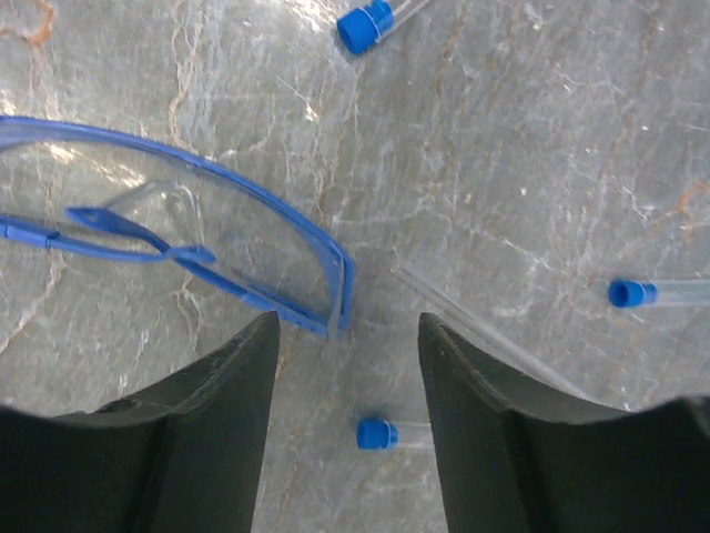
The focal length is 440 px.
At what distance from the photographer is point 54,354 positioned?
166mm

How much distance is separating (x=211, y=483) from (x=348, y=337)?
113 mm

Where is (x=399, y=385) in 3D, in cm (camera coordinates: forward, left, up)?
(20.4, -2.2, -5.6)

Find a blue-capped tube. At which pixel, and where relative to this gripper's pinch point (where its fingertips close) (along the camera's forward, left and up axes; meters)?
[379,434], offset (0.050, -0.014, -0.056)

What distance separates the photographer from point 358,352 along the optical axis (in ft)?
0.636

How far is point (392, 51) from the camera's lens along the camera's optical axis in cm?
15.9

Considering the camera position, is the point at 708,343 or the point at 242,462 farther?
the point at 708,343

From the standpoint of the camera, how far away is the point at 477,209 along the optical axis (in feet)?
0.608

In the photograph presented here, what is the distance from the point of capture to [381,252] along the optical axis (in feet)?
0.596

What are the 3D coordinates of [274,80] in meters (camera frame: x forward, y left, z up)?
(0.153, 0.028, 0.066)

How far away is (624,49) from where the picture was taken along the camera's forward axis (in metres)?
0.178

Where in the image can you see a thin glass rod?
(477, 328)

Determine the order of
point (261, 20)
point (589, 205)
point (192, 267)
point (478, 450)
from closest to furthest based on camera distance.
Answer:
point (478, 450) → point (261, 20) → point (192, 267) → point (589, 205)

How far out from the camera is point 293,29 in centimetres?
15.0

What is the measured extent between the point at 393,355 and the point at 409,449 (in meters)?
0.055

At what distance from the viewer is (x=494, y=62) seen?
168 millimetres

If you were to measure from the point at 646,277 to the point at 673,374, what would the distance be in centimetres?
7.0

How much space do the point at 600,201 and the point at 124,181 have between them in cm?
19.9

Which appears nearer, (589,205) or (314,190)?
(314,190)
